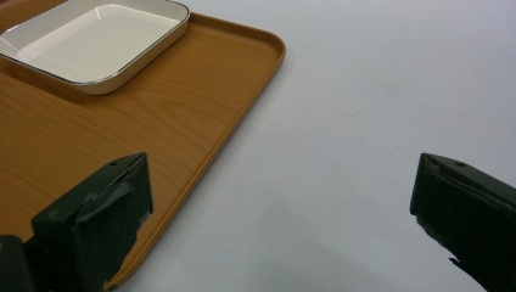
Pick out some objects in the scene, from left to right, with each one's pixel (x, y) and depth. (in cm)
1. white enamel tray: [90, 46]; 27.9 cm
2. brown wooden tray: [180, 110]; 22.3 cm

